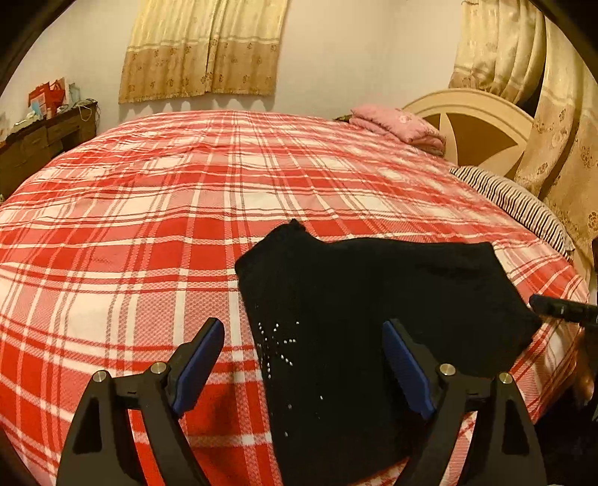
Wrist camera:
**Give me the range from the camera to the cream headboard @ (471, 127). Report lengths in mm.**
959mm.

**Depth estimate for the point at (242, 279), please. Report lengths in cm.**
16.1cm.

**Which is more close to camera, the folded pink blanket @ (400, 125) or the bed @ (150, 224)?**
The bed.

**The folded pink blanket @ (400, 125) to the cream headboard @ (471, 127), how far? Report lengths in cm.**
49.2cm.

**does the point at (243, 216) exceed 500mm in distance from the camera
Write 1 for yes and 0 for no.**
0

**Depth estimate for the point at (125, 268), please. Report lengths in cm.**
16.1cm.

